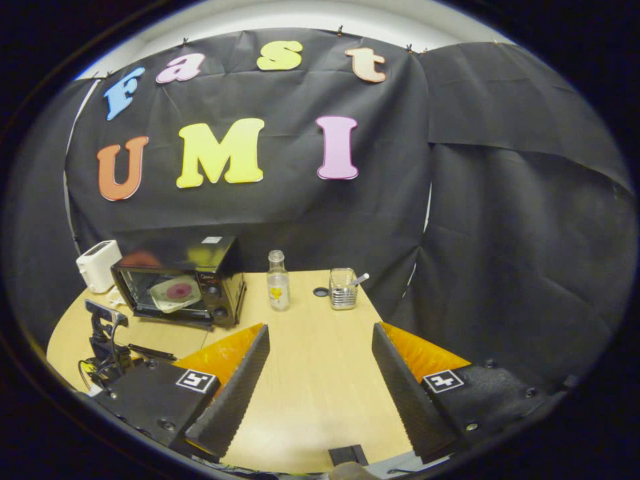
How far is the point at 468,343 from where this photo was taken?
1.924 feet

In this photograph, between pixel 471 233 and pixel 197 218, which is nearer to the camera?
pixel 471 233

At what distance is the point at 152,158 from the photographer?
624 mm

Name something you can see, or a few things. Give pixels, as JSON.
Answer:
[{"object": "plate", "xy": [175, 292]}]

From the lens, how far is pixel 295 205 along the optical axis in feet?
2.620

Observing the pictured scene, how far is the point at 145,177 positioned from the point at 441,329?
1483 millimetres

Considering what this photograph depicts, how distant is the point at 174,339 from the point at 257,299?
0.943ft

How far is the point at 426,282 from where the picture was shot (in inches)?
34.89

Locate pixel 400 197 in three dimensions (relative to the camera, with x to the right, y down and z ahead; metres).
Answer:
(0.346, -0.208, 0.857)

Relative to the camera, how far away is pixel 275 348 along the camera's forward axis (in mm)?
416

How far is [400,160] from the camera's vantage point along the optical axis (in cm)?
80.9

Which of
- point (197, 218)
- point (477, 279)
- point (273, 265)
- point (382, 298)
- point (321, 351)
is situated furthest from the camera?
point (382, 298)

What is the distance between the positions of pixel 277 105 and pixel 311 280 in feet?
2.543

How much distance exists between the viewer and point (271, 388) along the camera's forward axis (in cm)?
30.3

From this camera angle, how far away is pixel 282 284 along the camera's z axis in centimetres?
52.8

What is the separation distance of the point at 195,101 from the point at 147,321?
0.937 meters

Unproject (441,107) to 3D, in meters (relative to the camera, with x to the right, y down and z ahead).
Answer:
(0.551, -0.688, 0.666)

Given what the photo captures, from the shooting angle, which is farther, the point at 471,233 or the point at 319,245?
the point at 319,245
